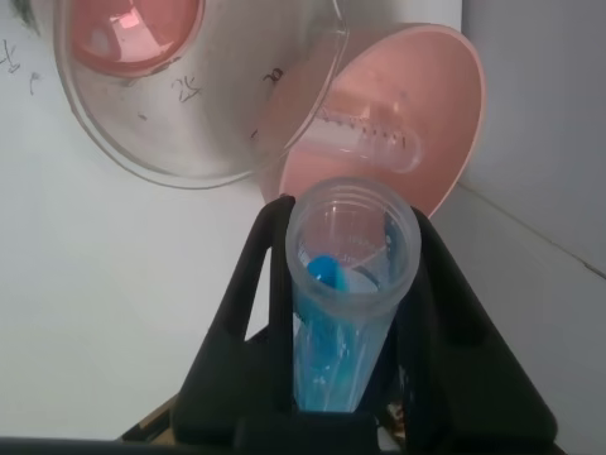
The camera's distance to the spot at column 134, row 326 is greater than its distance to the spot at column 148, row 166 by 7 cm.
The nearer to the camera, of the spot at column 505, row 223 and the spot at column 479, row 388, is the spot at column 479, row 388.
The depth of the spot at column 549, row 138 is 30 cm.
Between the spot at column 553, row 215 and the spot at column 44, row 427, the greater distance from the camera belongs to the spot at column 553, row 215.
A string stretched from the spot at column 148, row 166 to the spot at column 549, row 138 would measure 28 cm.
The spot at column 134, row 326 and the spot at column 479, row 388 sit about 27 cm from each other.
